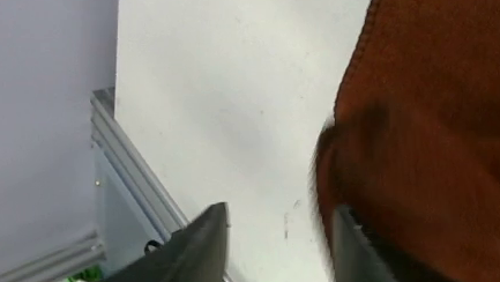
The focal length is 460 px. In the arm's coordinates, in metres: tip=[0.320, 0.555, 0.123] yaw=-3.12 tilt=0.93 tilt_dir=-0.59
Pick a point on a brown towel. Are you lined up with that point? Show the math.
Brown towel: pixel (484, 143)
Where the gripper would land, going straight down: (429, 143)
Error right in the picture ≈ 0.024 m
Error up in the picture ≈ 0.006 m
Picture right, in the arm's axes = (cos(yaw), sin(yaw)) = (cos(-3.12), sin(-3.12)) = (-1.000, -0.022)
Picture up, in the arm's axes = (-sin(yaw), cos(yaw)) = (0.022, -1.000)
Move = error right * picture right + error up * picture up = 0.024 * (-1.000, -0.022) + 0.006 * (0.022, -1.000) = (-0.024, -0.007) m
New position = tip + move = (0.320, 0.555) + (-0.024, -0.007) = (0.296, 0.548) m
Distance to move = sqrt((-0.024)^2 + (-0.007)^2) = 0.025 m
Lined up (within 0.02 m)? 0.025 >= 0.02, so no
